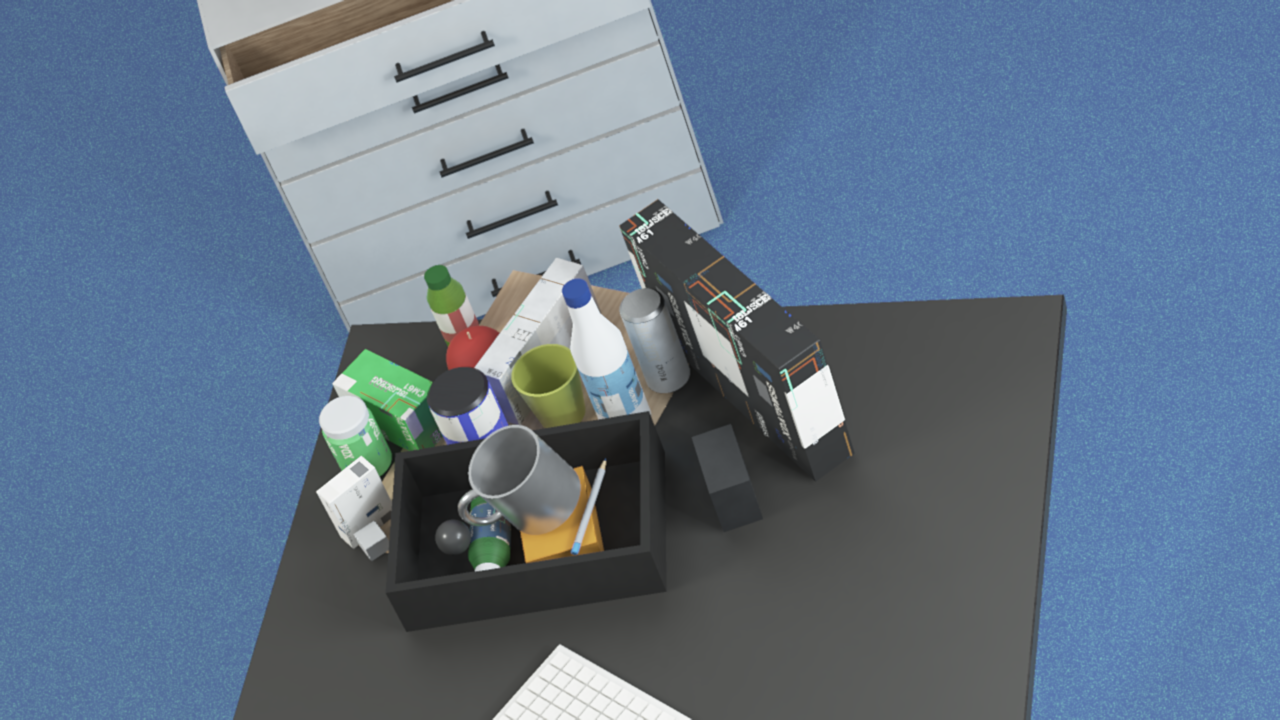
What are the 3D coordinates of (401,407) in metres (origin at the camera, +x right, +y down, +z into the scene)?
(-0.278, 0.055, 3.251)

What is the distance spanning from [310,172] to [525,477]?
4.248 ft

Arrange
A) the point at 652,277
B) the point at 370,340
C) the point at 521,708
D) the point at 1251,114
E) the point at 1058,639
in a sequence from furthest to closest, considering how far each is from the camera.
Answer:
the point at 1251,114 → the point at 1058,639 → the point at 370,340 → the point at 652,277 → the point at 521,708

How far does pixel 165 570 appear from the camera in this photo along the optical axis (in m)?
4.42

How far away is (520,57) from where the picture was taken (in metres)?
4.25

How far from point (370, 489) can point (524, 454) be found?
19.6cm

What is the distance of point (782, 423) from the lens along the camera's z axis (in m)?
3.09

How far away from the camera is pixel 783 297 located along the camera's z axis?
14.672 feet

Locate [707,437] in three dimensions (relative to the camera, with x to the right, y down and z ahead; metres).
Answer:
(0.075, 0.086, 3.107)

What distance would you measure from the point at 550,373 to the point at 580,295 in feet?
0.73

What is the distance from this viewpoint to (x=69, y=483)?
4.60 meters

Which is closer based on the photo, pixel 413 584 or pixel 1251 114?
pixel 413 584

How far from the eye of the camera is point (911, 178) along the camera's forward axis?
15.009ft

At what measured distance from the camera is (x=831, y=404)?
305.9 centimetres

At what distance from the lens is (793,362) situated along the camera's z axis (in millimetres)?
2984

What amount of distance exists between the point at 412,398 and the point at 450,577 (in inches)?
11.05

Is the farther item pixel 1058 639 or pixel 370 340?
pixel 1058 639
